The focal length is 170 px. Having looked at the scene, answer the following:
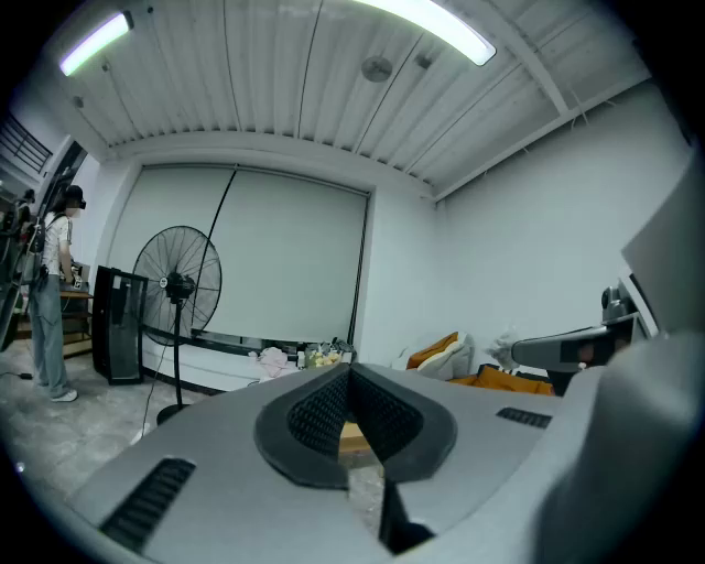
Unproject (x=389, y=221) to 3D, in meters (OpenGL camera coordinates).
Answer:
(0.435, 0.720, -1.810)

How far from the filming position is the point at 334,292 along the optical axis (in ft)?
5.779

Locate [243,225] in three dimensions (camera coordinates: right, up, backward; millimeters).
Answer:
(-1089, 605, -1467)

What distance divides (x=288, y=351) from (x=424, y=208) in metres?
2.450

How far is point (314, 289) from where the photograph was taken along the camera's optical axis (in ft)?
5.530

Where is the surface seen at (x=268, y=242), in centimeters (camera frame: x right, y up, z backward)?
(-83.4, 42.1, -154.5)

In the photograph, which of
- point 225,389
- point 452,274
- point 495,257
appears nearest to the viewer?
point 225,389

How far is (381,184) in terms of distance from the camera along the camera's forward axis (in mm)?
1761

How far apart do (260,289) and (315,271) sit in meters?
0.576

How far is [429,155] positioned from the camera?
1551 millimetres

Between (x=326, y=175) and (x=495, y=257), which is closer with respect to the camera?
(x=495, y=257)

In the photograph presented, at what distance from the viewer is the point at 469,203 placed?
1619 mm

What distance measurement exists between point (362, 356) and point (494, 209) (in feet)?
6.669

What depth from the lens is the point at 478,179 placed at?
4.888ft

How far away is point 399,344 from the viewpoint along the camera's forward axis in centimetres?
167.6

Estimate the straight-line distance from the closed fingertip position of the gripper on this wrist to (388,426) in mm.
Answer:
46

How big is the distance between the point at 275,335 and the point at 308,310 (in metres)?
0.414

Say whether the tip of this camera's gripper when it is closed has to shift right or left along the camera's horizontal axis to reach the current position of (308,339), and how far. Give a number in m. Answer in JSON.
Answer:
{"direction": "left", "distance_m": 0.442}

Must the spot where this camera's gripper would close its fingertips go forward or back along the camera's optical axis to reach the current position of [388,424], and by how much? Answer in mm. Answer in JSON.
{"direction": "back", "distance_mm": 40}

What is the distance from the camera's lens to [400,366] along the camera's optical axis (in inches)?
57.81

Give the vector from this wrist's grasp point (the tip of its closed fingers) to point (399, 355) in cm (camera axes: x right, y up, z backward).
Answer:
(50.4, -70.1, -155.1)

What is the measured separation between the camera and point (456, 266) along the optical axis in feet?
5.714

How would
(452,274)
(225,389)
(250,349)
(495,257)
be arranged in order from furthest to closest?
(452,274) > (250,349) > (495,257) > (225,389)

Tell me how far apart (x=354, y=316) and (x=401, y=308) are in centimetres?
52.1

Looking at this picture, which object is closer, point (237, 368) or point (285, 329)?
point (237, 368)

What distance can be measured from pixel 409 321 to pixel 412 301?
8.75 inches

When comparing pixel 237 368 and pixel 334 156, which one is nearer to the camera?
pixel 237 368
